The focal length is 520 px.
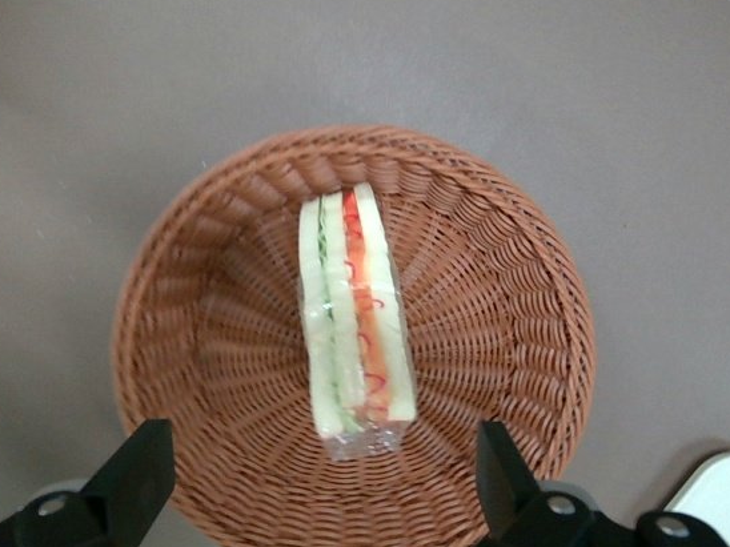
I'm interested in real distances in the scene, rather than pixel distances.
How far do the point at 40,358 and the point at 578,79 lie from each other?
1.383 feet

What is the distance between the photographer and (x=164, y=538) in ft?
1.29

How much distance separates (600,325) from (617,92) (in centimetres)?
16.0

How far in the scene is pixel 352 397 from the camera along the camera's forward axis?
0.24m

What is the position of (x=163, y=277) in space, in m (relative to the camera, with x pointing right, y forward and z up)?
(-0.123, 0.315, -0.002)

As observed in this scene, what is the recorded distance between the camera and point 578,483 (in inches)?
15.26

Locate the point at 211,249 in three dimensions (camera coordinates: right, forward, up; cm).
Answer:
(-9.9, 33.3, 1.6)

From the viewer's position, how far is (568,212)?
1.161 ft

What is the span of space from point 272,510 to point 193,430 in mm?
77

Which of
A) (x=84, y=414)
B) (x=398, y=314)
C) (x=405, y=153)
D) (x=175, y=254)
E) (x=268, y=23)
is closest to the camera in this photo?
(x=398, y=314)

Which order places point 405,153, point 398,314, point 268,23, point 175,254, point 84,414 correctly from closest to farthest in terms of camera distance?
point 398,314, point 405,153, point 175,254, point 268,23, point 84,414

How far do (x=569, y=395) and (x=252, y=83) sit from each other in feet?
0.93

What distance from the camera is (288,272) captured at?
1.136 feet

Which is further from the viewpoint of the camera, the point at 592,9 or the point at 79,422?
the point at 79,422

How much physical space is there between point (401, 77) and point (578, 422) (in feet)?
0.81

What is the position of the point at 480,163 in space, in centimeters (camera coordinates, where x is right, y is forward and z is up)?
(6.5, 29.2, 6.3)

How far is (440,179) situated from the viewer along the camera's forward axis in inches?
11.88

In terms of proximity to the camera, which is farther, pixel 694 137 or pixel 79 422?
pixel 79 422

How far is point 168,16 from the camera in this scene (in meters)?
0.33

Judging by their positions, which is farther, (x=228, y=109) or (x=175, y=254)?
(x=228, y=109)

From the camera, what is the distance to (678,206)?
0.35 metres

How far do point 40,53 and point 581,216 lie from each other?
1.241 ft

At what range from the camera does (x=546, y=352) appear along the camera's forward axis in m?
0.33
